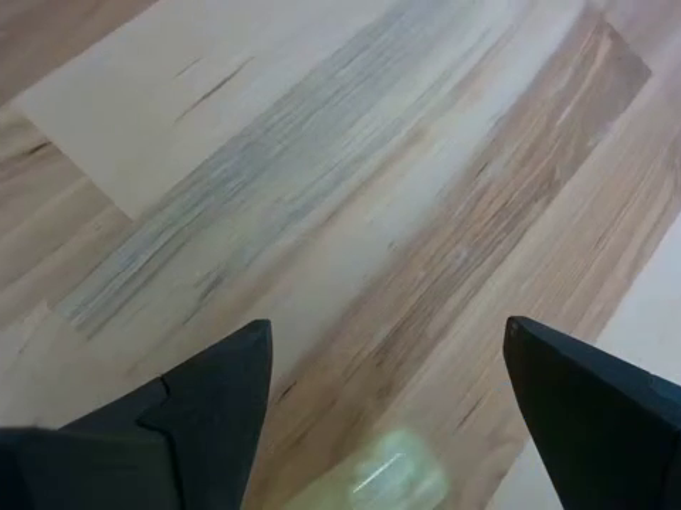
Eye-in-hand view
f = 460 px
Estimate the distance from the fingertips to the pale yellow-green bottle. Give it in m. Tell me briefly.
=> Around 0.048 meters, I'd say.
